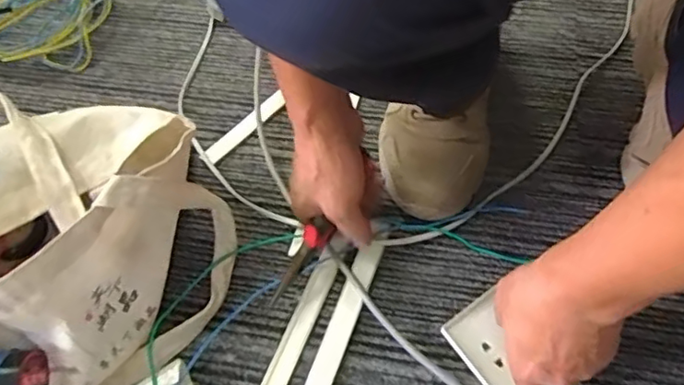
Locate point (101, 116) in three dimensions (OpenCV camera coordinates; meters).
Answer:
(-0.209, -0.069, 0.531)

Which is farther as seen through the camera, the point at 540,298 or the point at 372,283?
the point at 372,283

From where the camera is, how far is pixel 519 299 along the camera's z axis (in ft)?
1.310

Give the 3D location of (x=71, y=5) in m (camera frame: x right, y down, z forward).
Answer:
(-0.338, -0.239, 0.748)

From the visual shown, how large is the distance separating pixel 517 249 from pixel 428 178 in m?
0.111

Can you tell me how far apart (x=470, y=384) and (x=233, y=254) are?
0.245 metres

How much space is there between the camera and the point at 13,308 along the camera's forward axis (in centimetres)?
45.3

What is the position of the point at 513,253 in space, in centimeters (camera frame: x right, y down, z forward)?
(16.6, 5.8, 55.1)

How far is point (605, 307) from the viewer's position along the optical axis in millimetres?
343

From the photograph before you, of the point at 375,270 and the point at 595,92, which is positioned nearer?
the point at 375,270

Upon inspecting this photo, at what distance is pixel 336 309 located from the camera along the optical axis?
1.754 ft

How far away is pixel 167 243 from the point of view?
1.780 feet

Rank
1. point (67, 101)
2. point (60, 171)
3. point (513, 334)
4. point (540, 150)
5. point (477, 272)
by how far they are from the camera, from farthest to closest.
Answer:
point (67, 101), point (540, 150), point (477, 272), point (60, 171), point (513, 334)

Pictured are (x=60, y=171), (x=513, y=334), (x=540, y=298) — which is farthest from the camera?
(x=60, y=171)

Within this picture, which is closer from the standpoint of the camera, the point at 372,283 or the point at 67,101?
the point at 372,283

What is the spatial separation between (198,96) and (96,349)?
0.312 m

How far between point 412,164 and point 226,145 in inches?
8.57

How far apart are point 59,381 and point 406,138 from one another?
1.199 ft

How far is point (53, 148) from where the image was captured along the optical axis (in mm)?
503

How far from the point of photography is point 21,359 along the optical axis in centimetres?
48.7

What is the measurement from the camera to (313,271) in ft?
1.849

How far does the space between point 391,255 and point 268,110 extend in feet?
0.754

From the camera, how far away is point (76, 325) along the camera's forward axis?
477 mm
